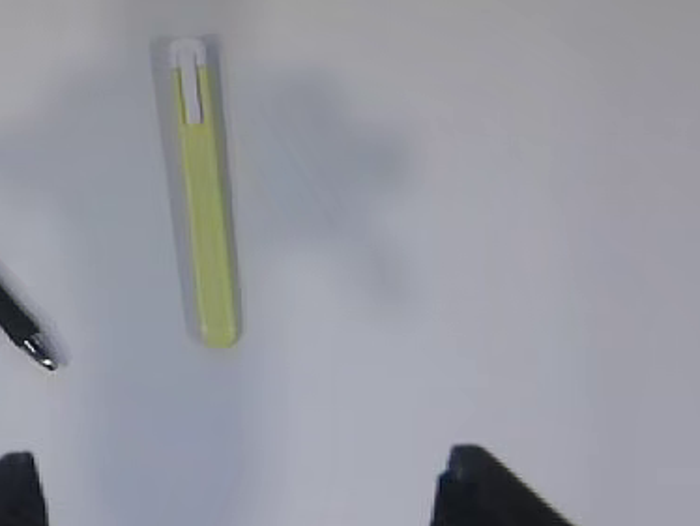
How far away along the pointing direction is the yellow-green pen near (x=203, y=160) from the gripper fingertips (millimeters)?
263
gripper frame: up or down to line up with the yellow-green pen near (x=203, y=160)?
down
